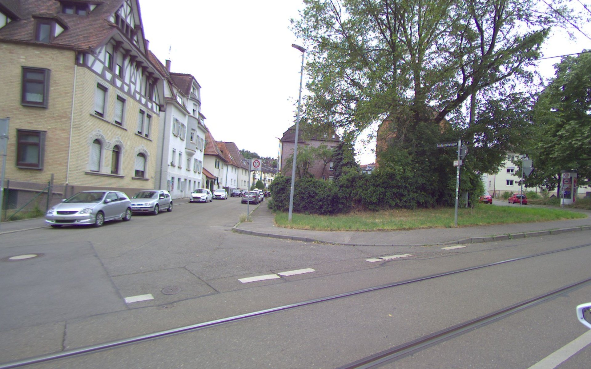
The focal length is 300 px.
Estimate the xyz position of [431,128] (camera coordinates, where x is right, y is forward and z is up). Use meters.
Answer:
(7.45, 16.93, 3.12)

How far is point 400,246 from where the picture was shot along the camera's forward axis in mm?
8129

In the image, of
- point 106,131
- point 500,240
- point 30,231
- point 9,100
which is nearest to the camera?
point 500,240

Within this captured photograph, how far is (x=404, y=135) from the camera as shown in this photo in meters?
17.5

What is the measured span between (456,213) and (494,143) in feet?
14.8

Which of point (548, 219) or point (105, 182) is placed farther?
point (105, 182)

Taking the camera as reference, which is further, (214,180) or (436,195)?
(214,180)

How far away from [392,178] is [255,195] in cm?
2113

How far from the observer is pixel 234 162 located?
7315 cm

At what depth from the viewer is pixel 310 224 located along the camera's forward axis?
1148 centimetres

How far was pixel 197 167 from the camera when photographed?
139 feet

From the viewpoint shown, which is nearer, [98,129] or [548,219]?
[548,219]

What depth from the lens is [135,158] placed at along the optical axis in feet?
77.6

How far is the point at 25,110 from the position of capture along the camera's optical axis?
52.6 feet

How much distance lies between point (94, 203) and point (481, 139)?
18339mm

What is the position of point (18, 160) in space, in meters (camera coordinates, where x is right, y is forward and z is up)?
(-14.63, 15.86, 1.29)

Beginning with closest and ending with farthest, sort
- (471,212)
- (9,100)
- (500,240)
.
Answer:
(500,240)
(471,212)
(9,100)

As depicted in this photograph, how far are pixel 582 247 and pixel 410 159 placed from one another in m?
9.26

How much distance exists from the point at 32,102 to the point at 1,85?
1.83 m

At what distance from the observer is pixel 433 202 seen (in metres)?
18.4

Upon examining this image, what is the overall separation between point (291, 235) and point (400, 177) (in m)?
8.93

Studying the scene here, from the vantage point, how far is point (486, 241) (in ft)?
29.7

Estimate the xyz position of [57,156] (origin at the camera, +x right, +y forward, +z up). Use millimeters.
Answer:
(-12851, 16173, 1533)
